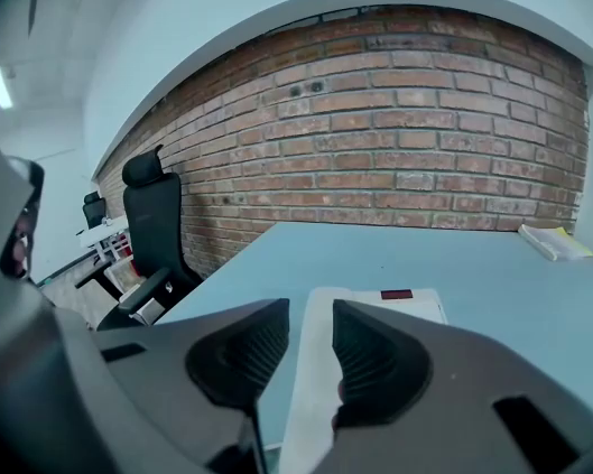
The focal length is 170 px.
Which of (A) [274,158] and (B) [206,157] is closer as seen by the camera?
(A) [274,158]

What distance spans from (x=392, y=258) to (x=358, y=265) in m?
0.09

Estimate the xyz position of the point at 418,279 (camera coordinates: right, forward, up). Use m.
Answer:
(0.241, 0.287, -0.091)

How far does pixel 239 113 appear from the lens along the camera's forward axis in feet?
1.74

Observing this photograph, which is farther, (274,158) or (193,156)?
(193,156)

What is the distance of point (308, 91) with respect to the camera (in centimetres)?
40.8

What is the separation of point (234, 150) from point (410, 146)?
623mm

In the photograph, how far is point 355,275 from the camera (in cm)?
33.7

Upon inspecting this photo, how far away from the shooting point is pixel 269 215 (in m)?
0.68

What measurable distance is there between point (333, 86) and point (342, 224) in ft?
1.44

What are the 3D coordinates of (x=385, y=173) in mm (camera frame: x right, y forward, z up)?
(259, 433, 185)

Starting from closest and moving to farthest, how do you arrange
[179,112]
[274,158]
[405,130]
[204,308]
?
[204,308]
[405,130]
[274,158]
[179,112]

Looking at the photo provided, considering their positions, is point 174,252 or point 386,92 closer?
point 386,92

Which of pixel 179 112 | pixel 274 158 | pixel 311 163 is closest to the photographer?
pixel 311 163

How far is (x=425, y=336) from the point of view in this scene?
1.92 inches

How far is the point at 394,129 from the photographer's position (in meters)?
0.37

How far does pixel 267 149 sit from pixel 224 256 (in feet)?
2.11

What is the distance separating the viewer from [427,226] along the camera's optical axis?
44.3 cm

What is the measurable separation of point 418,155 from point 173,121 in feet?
3.71

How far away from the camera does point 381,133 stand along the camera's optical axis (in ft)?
1.27

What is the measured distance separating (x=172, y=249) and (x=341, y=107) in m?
0.91

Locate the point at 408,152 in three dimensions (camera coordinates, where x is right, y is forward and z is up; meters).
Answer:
(0.313, 0.378, 0.232)

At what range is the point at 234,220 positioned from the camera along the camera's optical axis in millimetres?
773
